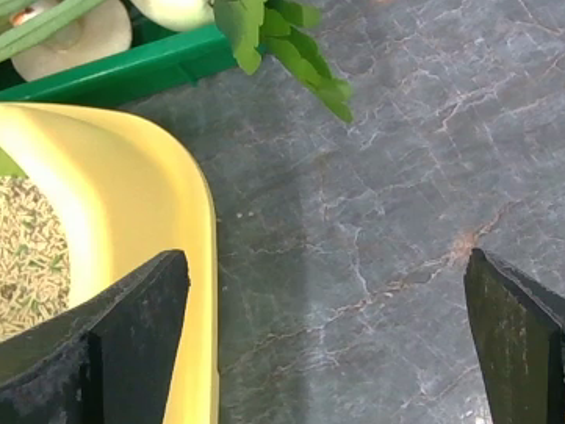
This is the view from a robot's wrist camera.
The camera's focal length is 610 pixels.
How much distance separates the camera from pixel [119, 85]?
38.1cm
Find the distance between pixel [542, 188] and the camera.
34.2cm
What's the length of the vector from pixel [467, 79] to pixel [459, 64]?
1.1cm
